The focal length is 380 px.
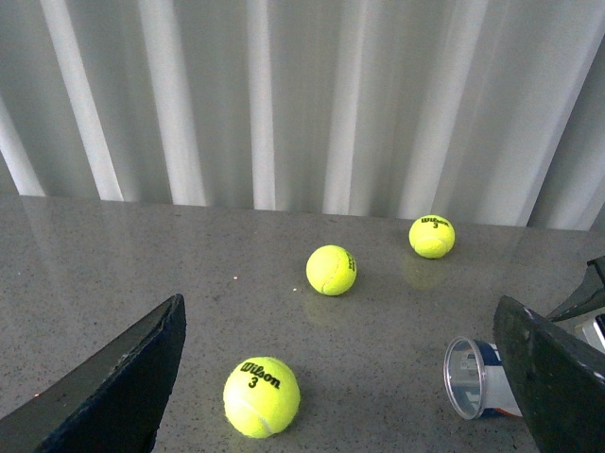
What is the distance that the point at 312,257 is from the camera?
0.506 m

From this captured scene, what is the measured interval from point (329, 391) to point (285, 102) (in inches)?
17.15

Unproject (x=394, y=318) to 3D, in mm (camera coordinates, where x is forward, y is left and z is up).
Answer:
(482, -118, -111)

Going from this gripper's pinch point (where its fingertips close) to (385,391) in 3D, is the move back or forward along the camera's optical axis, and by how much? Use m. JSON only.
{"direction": "forward", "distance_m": 0.287}

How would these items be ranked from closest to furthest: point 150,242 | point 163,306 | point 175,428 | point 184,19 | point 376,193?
point 163,306
point 175,428
point 184,19
point 150,242
point 376,193

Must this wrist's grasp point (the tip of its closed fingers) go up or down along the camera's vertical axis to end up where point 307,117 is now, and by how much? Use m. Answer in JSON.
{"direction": "up", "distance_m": 0.213}

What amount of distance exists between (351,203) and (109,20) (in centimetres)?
48.3

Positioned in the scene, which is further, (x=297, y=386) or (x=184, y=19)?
(x=184, y=19)

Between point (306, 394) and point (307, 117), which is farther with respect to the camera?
point (307, 117)

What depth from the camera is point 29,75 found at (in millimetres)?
613

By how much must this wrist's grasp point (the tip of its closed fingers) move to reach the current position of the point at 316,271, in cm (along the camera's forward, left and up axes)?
(38.8, -0.9, -3.0)

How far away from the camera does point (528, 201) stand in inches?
26.93

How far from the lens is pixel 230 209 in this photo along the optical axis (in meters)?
0.710

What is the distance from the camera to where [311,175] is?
2.275ft

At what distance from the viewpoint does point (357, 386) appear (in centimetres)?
39.1

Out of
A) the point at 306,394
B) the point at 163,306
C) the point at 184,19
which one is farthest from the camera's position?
the point at 184,19

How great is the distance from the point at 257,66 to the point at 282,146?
0.437 ft

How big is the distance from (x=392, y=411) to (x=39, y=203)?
0.697 m

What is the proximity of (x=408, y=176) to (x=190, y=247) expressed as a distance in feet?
1.312

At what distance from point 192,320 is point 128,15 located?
1.504 ft

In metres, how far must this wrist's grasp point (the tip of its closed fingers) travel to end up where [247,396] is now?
0.249

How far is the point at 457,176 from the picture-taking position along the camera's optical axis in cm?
67.6

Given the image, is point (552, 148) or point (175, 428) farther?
point (552, 148)

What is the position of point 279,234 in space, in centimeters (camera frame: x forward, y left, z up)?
(64.2, 3.9, -0.4)

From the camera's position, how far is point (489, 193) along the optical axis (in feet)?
2.292

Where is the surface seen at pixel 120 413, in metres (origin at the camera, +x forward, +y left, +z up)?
(0.070, 0.034, -0.034)

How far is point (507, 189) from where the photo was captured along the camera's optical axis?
0.683 metres
